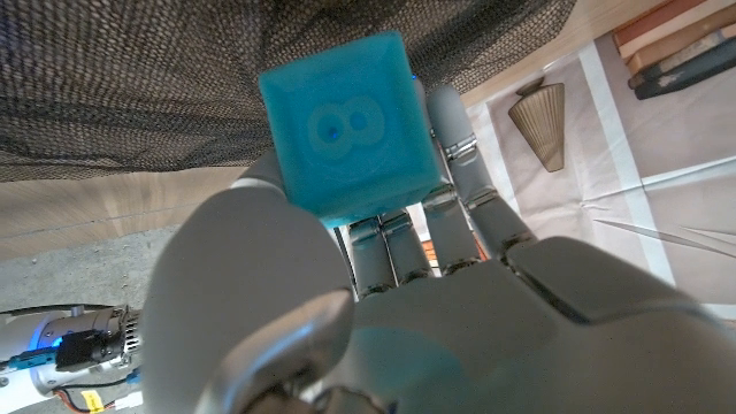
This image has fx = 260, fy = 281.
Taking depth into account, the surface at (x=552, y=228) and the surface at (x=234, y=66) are 48.6 centimeters apart.
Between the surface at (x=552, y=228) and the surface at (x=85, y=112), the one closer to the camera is the surface at (x=85, y=112).
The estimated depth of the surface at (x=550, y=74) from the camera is 38.7 centimeters.
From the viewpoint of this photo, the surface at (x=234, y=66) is 18.0 centimeters away.
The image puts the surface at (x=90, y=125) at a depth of 19.5 centimeters.
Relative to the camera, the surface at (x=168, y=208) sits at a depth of 52.1 centimeters.
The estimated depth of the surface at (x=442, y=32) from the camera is 20.7 centimeters.
